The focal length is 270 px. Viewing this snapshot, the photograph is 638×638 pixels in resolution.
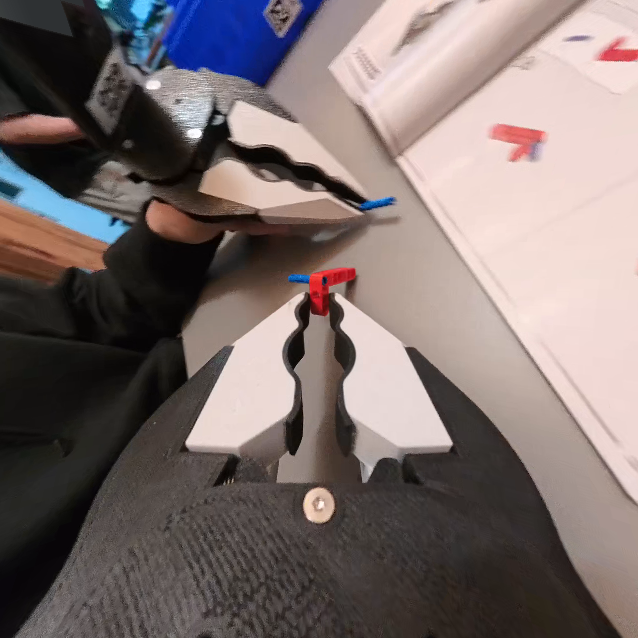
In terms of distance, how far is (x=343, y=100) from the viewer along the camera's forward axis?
0.242 m

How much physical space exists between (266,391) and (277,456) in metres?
0.018

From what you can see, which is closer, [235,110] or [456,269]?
[456,269]

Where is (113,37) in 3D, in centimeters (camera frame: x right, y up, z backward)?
(-10.6, 14.4, -13.7)

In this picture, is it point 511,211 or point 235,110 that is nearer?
point 511,211

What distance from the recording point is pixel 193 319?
29.4cm

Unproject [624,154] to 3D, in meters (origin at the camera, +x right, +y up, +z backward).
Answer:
(0.121, 0.065, -0.106)

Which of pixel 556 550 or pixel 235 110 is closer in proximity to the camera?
pixel 556 550

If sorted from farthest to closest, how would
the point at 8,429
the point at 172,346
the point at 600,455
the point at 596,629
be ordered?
the point at 172,346 > the point at 8,429 > the point at 600,455 > the point at 596,629

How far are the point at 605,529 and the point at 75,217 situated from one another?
14.708 ft

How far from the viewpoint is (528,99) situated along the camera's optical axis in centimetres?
13.4

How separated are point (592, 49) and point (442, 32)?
2.88 inches

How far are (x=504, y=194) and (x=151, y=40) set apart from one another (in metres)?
3.729

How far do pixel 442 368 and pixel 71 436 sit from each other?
0.978 feet

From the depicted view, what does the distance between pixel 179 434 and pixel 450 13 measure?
9.68 inches

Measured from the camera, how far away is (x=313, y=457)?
0.154m

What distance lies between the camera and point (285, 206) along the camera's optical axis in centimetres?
16.4

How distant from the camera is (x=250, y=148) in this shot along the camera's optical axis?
0.166 meters

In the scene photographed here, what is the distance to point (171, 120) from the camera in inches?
6.48

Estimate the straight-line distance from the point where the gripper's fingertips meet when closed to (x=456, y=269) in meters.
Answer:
0.072

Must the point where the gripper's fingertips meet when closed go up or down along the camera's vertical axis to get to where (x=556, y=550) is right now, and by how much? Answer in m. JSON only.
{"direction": "down", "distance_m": 0.055}

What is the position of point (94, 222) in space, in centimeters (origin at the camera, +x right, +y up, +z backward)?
(-265.9, 114.3, -317.0)

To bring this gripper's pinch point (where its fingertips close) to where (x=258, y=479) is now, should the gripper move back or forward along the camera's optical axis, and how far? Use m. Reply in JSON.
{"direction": "back", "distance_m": 0.096}

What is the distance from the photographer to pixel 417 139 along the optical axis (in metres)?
0.171

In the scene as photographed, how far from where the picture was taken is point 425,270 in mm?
145

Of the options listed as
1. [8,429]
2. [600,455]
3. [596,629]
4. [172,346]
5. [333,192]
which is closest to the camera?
[596,629]

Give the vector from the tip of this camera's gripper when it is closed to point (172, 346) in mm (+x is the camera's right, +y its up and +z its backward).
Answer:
(-167, -45, -152)
